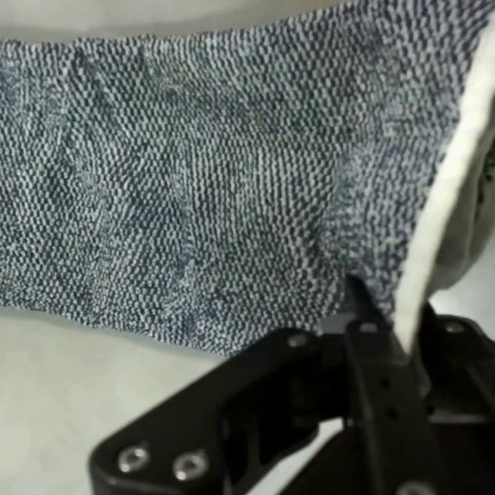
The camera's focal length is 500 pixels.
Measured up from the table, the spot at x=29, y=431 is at 0 mm.
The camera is 255 mm above the table.
